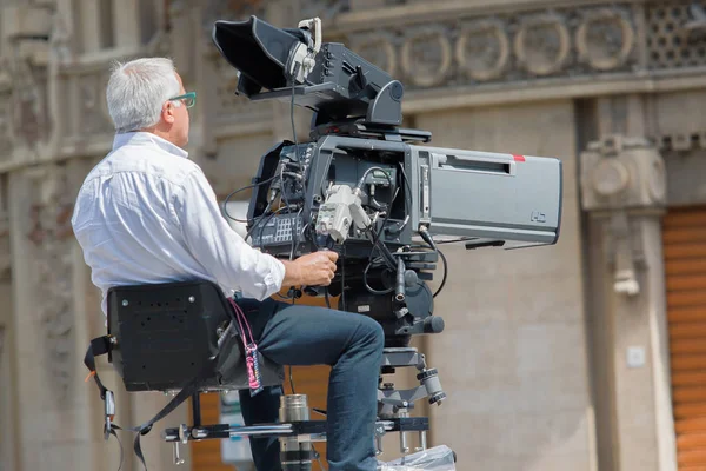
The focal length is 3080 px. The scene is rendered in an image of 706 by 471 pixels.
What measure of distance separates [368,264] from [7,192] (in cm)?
1833

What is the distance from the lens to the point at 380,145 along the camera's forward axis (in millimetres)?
10141

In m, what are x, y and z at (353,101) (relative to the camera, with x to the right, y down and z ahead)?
(0.00, -0.46, 10.56)

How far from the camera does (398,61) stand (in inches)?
909

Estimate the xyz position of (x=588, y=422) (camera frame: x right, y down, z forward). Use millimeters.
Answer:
(1711, 1352, 22297)

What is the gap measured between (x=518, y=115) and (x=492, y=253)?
1.03 meters

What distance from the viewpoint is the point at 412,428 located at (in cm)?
966

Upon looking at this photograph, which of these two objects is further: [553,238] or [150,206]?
[553,238]

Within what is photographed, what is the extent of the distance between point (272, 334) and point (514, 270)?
13366mm

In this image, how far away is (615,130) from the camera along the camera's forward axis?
73.6ft

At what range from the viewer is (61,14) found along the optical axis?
1068 inches

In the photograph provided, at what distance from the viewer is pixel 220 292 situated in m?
8.98

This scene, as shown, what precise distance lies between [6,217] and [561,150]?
7.49 m

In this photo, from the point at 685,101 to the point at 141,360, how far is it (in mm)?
13685

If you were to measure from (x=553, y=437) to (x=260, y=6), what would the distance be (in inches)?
177

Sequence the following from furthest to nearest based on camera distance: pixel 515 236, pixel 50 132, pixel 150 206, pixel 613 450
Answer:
pixel 50 132
pixel 613 450
pixel 515 236
pixel 150 206

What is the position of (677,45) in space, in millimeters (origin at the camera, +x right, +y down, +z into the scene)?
(2369, -1389, 22469)

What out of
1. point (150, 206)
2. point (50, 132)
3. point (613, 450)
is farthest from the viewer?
point (50, 132)

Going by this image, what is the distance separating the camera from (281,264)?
29.9 feet

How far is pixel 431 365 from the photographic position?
2270cm

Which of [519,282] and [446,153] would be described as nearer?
[446,153]

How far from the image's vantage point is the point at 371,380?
9.20 metres

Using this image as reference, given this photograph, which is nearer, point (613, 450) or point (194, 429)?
point (194, 429)
